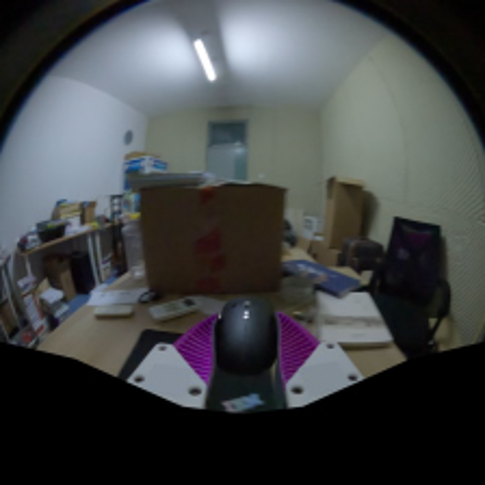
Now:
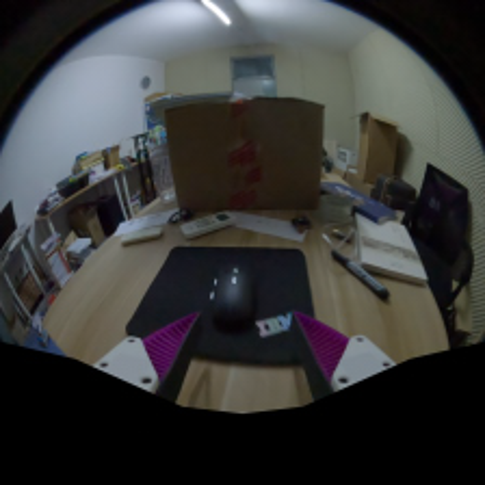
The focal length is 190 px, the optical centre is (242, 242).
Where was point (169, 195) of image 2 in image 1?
[140, 272]
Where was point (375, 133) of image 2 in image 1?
[341, 196]
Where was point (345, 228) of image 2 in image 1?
[305, 309]
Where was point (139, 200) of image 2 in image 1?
[110, 263]
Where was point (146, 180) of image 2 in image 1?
[117, 244]
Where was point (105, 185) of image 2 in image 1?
[79, 240]
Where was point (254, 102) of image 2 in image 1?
[221, 189]
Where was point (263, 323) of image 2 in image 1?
[228, 403]
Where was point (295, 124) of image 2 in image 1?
[259, 212]
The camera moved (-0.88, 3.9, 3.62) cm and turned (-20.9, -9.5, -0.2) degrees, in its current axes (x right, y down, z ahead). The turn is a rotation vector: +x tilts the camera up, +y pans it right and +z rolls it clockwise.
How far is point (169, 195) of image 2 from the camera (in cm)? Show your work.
Match in image 1: (140, 272)
Lens distortion: too large to triangulate
Depth by eye ≈ 64.5 cm
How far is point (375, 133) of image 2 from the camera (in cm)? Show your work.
Match in image 1: (341, 196)
Lens distortion: too large to triangulate
Depth by eye ≈ 129.9 cm
